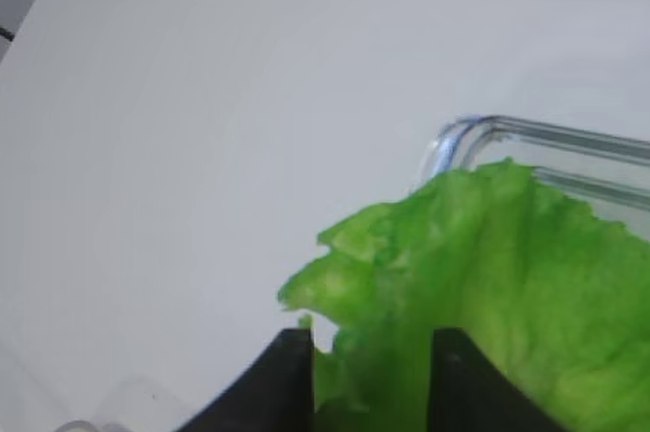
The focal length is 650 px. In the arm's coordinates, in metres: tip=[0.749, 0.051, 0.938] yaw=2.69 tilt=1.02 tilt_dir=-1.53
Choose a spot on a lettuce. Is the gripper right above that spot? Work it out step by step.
Lettuce: pixel (571, 345)
Going straight down, the gripper lands at: (370, 376)
Error right in the image: about 0.024 m
Error up in the image: about 0.013 m
Image right, in the arm's axes = (cos(yaw), sin(yaw)) = (cos(2.69), sin(2.69)) = (-0.900, 0.436)
Image up, in the arm's axes = (-sin(yaw), cos(yaw)) = (-0.436, -0.900)
Move = error right * image right + error up * image up = 0.024 * (-0.900, 0.436) + 0.013 * (-0.436, -0.900) = (-0.027, -0.001) m
Target = tip + move = (0.749, 0.051) + (-0.027, -0.001) = (0.722, 0.050) m
Distance to move = sqrt((-0.027)^2 + (-0.001)^2) = 0.027 m
Lined up (within 0.02 m)? 0.027 >= 0.02, so no
